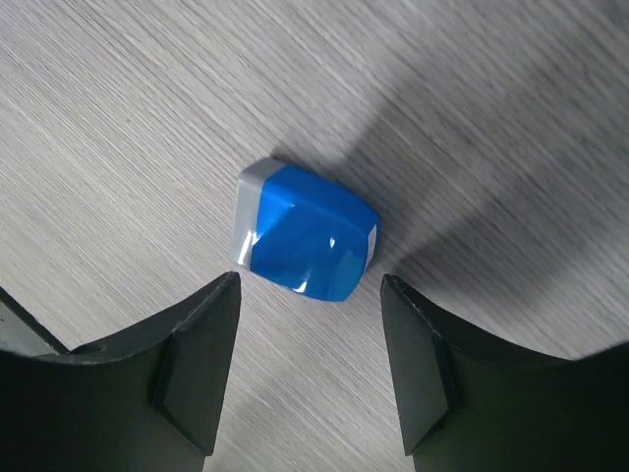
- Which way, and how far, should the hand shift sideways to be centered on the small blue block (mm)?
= left: 1
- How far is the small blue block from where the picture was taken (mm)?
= 134
